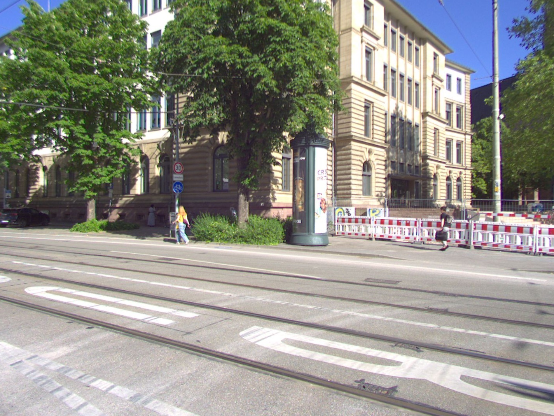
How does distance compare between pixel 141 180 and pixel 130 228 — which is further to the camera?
pixel 141 180

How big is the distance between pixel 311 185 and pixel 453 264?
20.0 ft

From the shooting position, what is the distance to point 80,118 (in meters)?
24.0

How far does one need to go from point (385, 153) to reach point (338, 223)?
17.8m

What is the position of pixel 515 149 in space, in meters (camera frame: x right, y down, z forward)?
(16.06, -3.84, 26.65)

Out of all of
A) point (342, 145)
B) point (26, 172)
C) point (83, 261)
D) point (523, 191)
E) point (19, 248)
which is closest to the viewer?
point (83, 261)

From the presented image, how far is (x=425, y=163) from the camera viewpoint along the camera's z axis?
4111 centimetres

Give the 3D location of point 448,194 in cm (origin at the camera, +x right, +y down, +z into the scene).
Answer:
(2166, -171, 4997)

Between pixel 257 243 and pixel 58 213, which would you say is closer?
pixel 257 243

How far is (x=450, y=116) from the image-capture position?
49.8 m

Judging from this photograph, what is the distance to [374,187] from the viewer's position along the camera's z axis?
108 feet

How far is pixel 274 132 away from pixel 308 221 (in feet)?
12.7

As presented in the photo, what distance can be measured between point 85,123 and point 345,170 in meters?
18.5

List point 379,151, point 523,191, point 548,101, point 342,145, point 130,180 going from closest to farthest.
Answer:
point 548,101 → point 342,145 → point 379,151 → point 130,180 → point 523,191

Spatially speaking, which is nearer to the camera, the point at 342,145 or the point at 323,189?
the point at 323,189

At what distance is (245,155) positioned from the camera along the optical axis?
17775 millimetres

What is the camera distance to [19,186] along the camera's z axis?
3946 centimetres

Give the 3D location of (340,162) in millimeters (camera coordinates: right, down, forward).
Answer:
(4992, -3449, 30636)

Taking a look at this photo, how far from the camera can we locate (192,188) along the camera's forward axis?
87.0 ft

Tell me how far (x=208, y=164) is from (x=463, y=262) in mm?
17790

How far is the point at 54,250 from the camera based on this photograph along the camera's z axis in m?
14.0

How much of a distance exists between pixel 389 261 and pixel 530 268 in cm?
368

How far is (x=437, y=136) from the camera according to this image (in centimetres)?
4378
